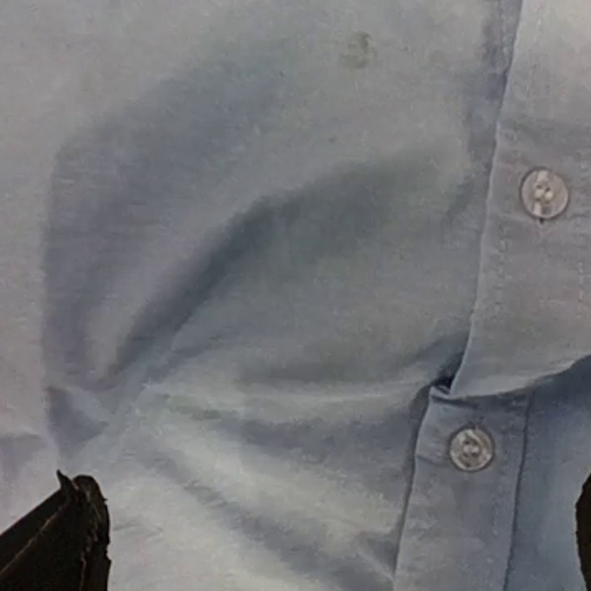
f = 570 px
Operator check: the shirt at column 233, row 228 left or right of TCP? left
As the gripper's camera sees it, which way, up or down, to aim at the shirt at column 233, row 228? up
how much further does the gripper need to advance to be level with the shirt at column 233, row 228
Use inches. roughly 2.9 in
